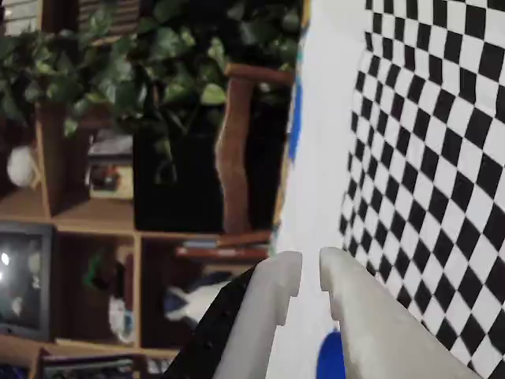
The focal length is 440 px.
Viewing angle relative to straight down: 79 deg
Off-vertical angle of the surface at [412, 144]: 88 deg
